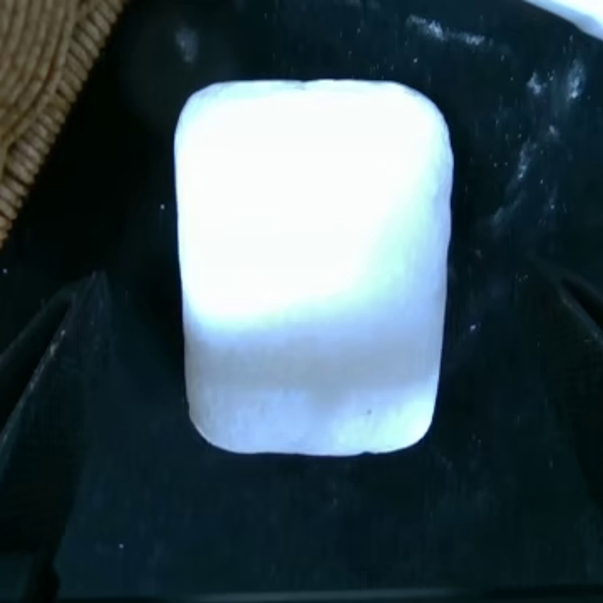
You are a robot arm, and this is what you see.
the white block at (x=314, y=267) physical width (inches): 2.3
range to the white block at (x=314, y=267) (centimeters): 11.6
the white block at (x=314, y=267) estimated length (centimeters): 8.3
